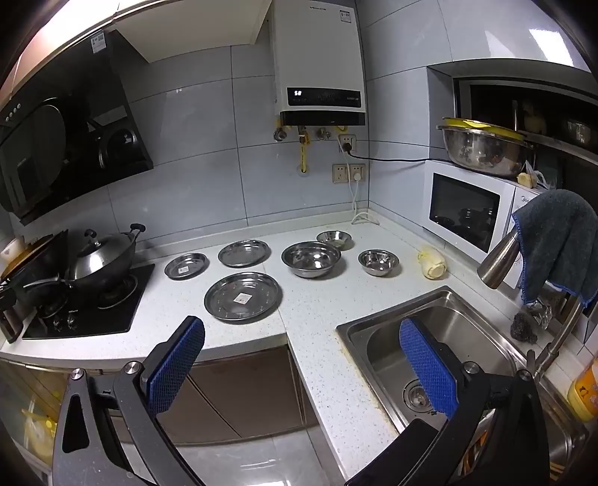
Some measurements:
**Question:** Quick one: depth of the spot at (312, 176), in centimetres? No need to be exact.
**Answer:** 104 centimetres

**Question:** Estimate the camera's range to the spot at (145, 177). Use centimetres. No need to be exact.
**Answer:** 79 centimetres

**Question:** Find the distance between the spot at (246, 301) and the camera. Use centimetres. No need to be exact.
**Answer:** 67 centimetres

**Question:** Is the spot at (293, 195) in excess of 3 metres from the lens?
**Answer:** no

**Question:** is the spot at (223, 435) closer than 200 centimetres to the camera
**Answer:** yes

